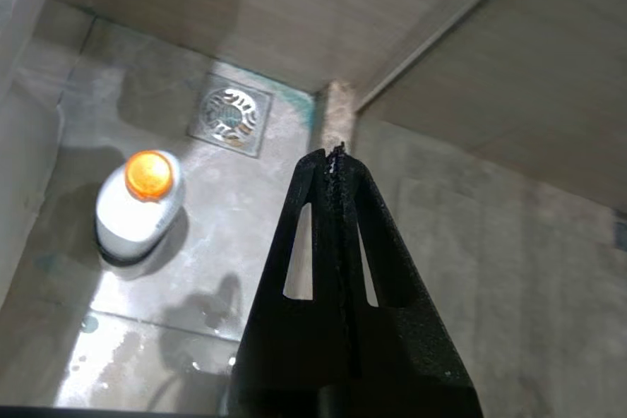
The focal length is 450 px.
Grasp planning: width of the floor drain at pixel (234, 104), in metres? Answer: 0.10 m.
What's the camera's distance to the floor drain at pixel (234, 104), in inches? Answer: 26 in.
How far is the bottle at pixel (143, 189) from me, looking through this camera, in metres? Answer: 0.29 m.
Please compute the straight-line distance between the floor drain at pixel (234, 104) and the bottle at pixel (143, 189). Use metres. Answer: 0.38 m.
